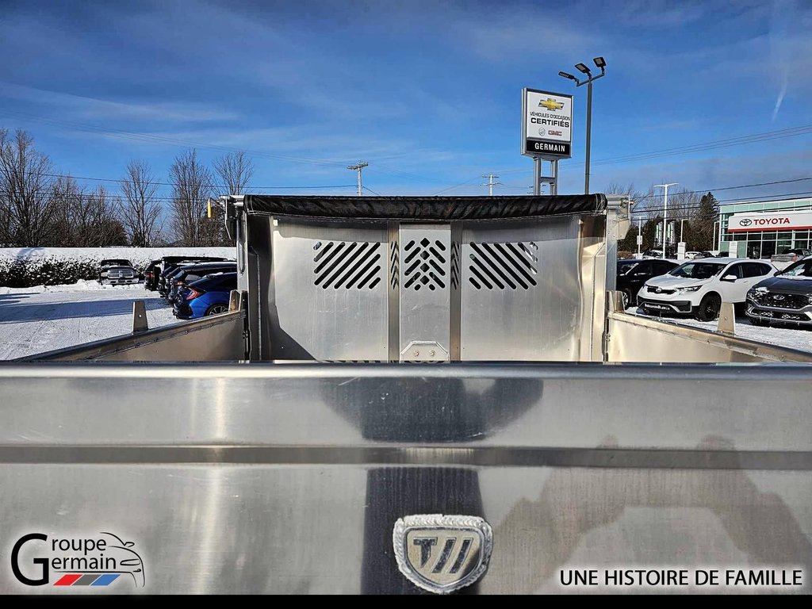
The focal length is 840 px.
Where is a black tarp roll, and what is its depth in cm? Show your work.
Pixel: (424, 206)
Endpoints: (246, 206), (604, 206)
Size in pixels = 604 − 246 = 358 px
Real size ≈ 202.7 cm
Depth = focal length × real size / size in pixels = 840 × 202.7 / 358 = 475.6 cm
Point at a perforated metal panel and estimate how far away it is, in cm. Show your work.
Pixel: (429, 289)
Endpoints: (240, 289), (604, 289)
Size in pixels = 604 − 240 = 364 px
Real size ≈ 213.4 cm
Depth = focal length × real size / size in pixels = 840 × 213.4 / 364 = 492.5 cm
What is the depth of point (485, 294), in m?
4.901
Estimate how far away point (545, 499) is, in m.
2.673
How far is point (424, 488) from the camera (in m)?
2.684
